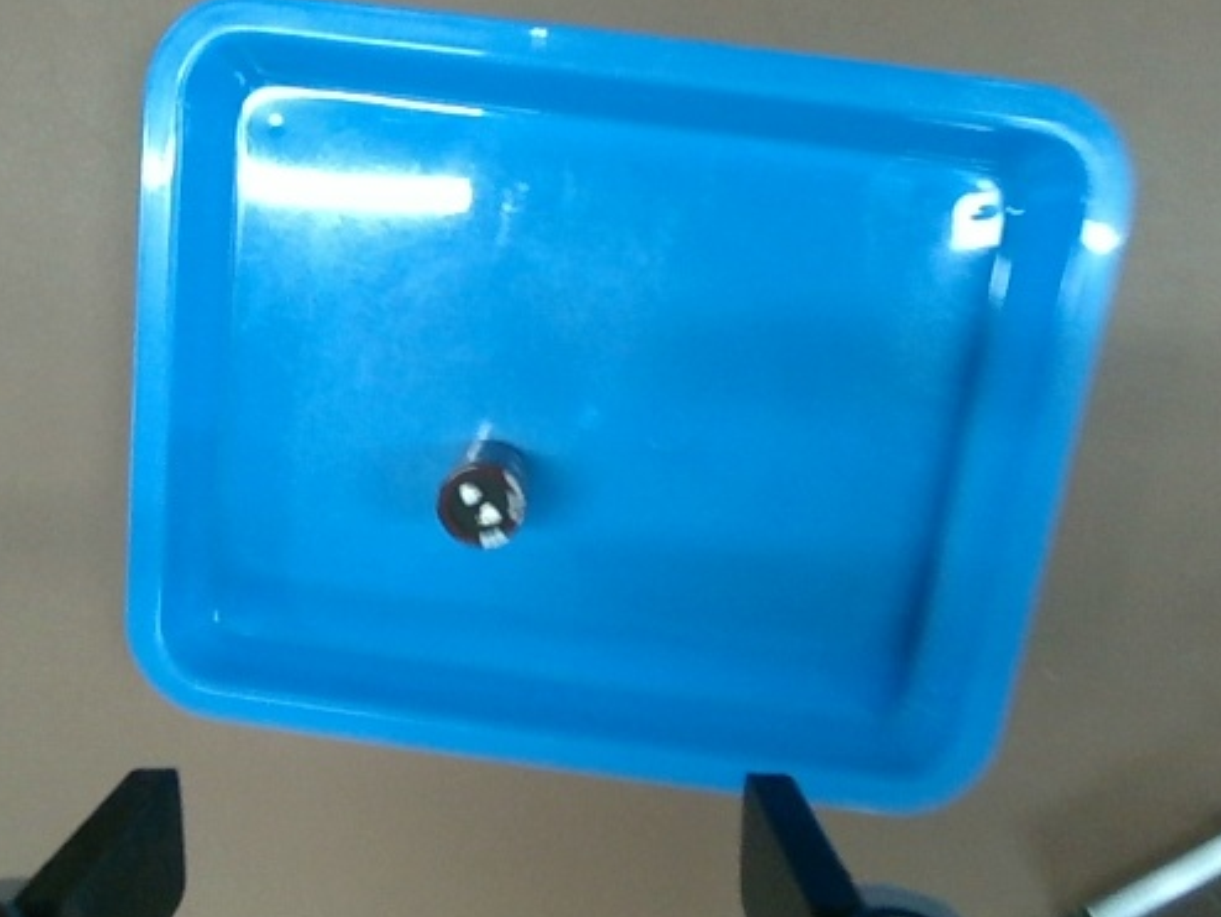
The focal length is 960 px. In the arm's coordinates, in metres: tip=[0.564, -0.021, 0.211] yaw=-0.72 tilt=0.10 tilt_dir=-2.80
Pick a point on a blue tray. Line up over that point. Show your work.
Blue tray: pixel (769, 305)
Spot straight below the gripper: (522, 527)
Error right in the picture ≈ 0.094 m
Error up in the picture ≈ 0.085 m
Picture right, in the arm's axes = (cos(yaw), sin(yaw)) = (cos(-0.72), sin(-0.72)) = (0.752, -0.659)
Picture up, in the arm's axes = (-sin(yaw), cos(yaw)) = (0.659, 0.752)
Move = error right × picture right + error up × picture up = 0.094 × (0.752, -0.659) + 0.085 × (0.659, 0.752) = (0.127, 0.002) m
New position = tip + move = (0.564, -0.021) + (0.127, 0.002) = (0.691, -0.019) m
Length of the move = √(0.127² + 0.002²) = 0.127 m
Lined up to begin with (within 0.02 m)? 0.127 ≥ 0.02, so no
